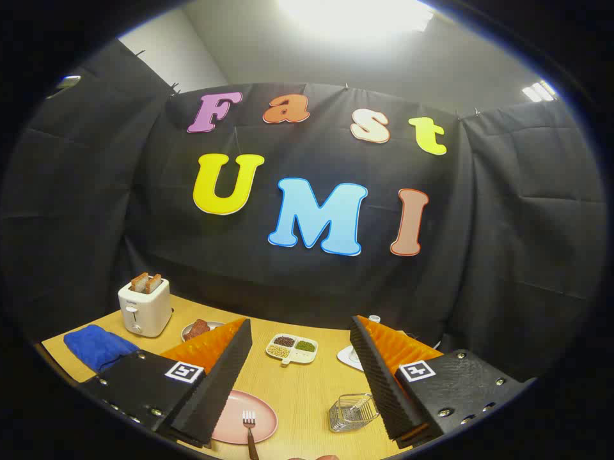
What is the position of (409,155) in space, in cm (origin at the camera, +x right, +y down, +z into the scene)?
(49.2, -41.8, 87.1)

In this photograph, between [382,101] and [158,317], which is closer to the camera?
[158,317]

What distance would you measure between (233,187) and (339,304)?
74.0 cm

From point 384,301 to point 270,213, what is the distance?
66.2 centimetres

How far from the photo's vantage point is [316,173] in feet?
2.855

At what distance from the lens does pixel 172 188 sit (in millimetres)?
884

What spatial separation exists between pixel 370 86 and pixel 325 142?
1.923 ft

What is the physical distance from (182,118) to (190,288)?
111.0 centimetres

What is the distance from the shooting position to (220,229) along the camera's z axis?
0.861m

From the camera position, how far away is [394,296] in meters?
0.823

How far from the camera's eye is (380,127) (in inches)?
35.02

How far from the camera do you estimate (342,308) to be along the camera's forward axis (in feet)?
2.702

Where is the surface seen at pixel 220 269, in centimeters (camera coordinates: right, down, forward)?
(-37.9, 19.5, 84.7)

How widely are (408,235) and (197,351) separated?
0.919 meters

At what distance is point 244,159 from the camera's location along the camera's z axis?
2.896 ft

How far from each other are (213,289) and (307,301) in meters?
0.429

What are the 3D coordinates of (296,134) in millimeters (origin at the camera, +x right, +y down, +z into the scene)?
(-48, -515, 889)

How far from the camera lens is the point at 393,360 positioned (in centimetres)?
7.4

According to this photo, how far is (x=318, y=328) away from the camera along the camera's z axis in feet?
2.672

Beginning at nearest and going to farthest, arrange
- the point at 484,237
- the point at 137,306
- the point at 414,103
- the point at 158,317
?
the point at 137,306 → the point at 158,317 → the point at 484,237 → the point at 414,103

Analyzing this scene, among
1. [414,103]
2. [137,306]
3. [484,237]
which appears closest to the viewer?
[137,306]

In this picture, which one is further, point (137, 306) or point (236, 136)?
point (236, 136)

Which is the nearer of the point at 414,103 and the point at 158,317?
the point at 158,317
